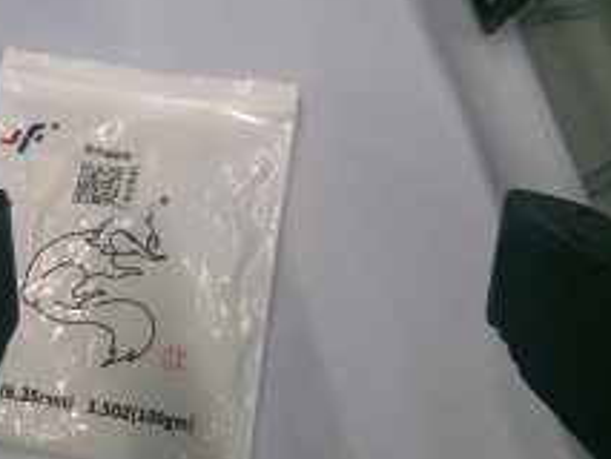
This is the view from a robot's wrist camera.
(1) Find the depth of the packet at [141, 256]. Measure in centimetres.
Solution: 14.5 centimetres
(2) Find the depth of pixel [242, 7]. Measure in centimetres.
Solution: 16.7 centimetres
(3) Find the depth of pixel [199, 139]. Measure in centimetres.
Solution: 15.5 centimetres
(4) Find the depth of pixel [250, 113]. Measure in centimetres.
Solution: 15.8 centimetres
(5) Find the depth of pixel [121, 339]. Measure in centimetres.
Solution: 14.0 centimetres
